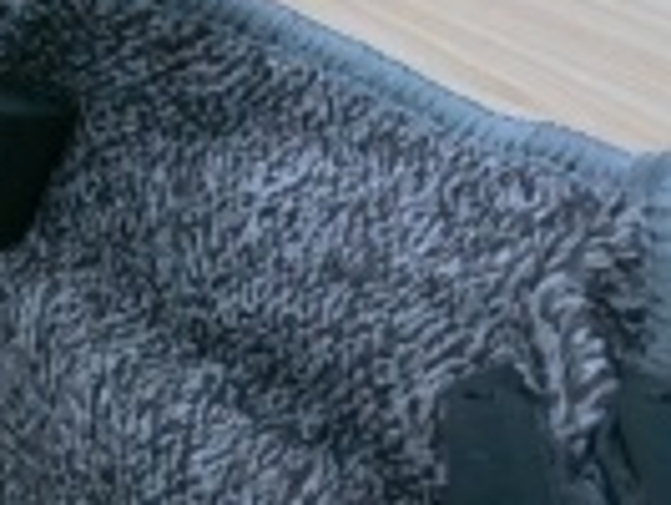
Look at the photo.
(1) Give an estimate of the distance between the spot at column 501, row 209 and the spot at column 491, row 477. Answer in mm.
Solution: 28 mm
(2) I need the actual distance from the spot at column 68, row 63 to the spot at column 426, row 371, not the on-screen one. Answer in mm.
Solution: 54 mm
(3) In this picture, how far from the camera is the spot at column 426, row 371, in mm?
Solution: 97 mm
(4) I'd like to know the distance between the spot at column 517, row 290 and the spot at column 355, row 411. Answer in mm.
Solution: 18 mm
(5) For my depth test, please say which of the spot at column 517, row 290 and the spot at column 68, row 63 is the farther object.
Solution: the spot at column 68, row 63
